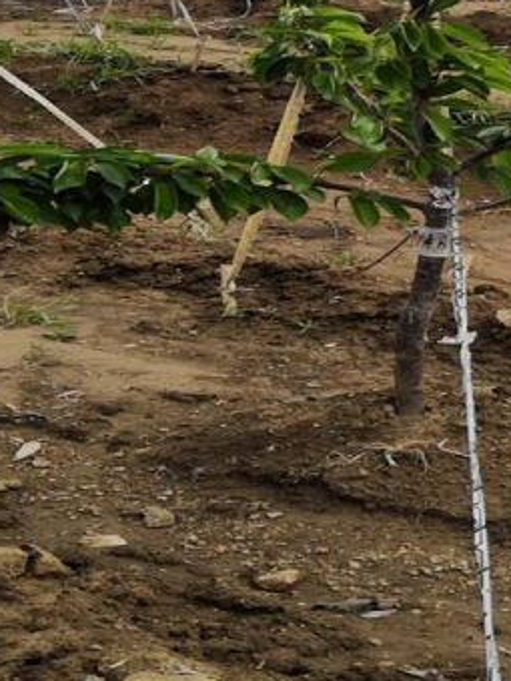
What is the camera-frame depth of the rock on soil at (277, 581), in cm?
305.7
